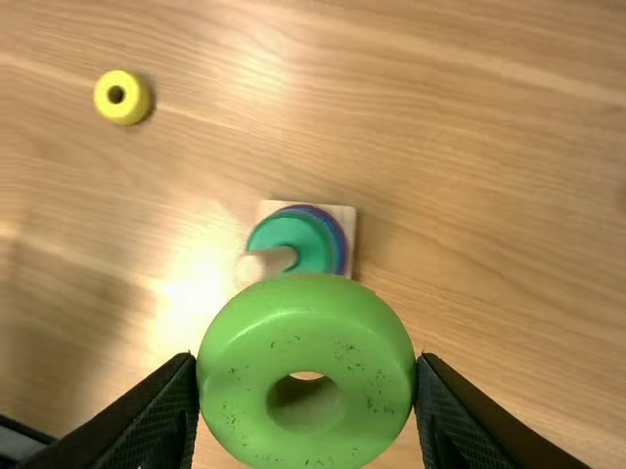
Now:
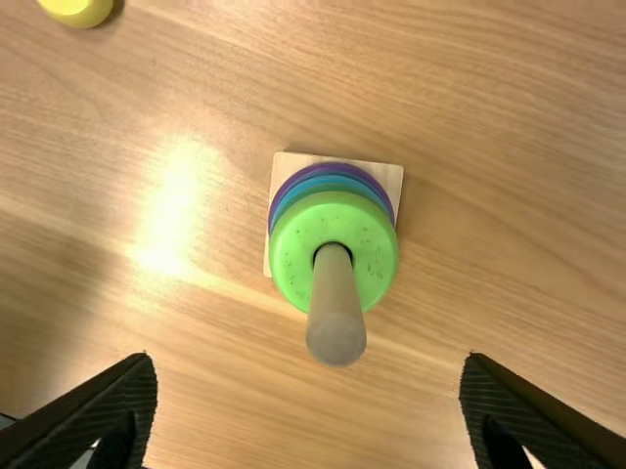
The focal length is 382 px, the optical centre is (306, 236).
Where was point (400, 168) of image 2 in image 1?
[353, 208]
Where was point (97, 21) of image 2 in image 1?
[136, 120]
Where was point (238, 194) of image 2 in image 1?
[233, 234]
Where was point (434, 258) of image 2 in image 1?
[391, 278]
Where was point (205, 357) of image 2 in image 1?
hidden
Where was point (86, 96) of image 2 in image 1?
[125, 170]
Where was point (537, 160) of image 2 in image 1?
[462, 195]
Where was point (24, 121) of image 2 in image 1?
[81, 190]
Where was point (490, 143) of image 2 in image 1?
[423, 184]
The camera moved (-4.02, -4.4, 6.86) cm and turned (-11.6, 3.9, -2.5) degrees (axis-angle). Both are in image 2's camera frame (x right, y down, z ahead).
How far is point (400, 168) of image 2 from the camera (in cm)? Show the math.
In image 1: (353, 208)
Lens distortion: small
Corrected for the turn = (353, 208) rotated by (11.6, -3.9, 2.5) degrees = (331, 130)
Disparity in x = 331 - 400 = -69 px
Pixels from centre = 331 - 306 = 25 px
Depth = (focal length × move right - pixels from centre × move ahead) / disparity = (382 × (-4.02) - 25 × 6.86) / (-69) = (-1535.64 - 171.5) / (-69) = -1707.14 / (-69) = 24.7 cm
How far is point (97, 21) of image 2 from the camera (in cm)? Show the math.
In image 1: (136, 120)
Lens distortion: small
Corrected for the turn = (136, 120) rotated by (11.6, -3.9, 2.5) degrees = (94, 13)
Disparity in y = 13 - 21 = -8 px, too small to triangulate
Estimated depth ≈ 24.0 cm
